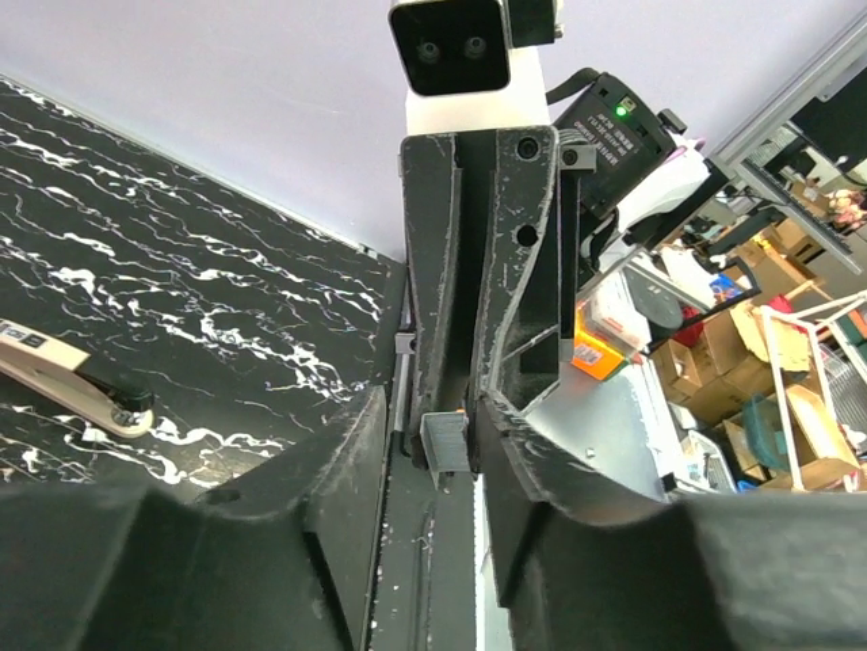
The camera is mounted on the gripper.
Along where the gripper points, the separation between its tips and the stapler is 0.17m.
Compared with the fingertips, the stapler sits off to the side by 0.29m left.
